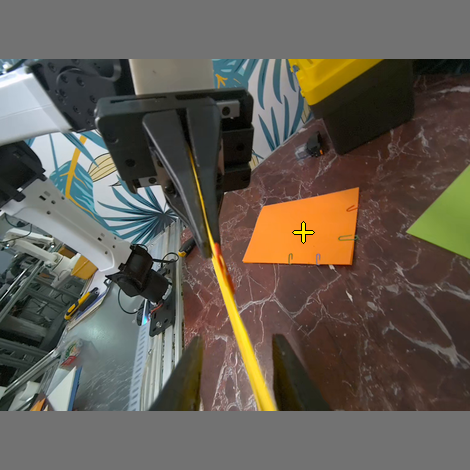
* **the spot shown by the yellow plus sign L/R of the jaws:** Right
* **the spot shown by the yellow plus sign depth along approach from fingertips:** 28 centimeters
